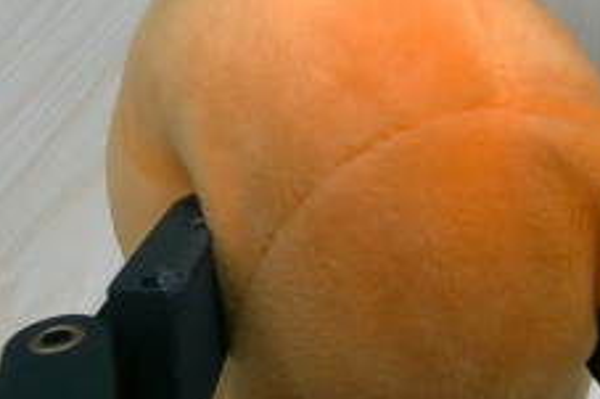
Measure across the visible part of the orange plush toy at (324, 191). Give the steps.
Real span ~ 8.2 cm
Opposite edges: (124, 81), (594, 340)
Span in the image = sqrt((594 - 124)**2 + (340 - 81)**2) = 537 px
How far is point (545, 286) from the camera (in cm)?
7.2
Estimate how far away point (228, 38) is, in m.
0.08
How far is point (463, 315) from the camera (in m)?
0.07
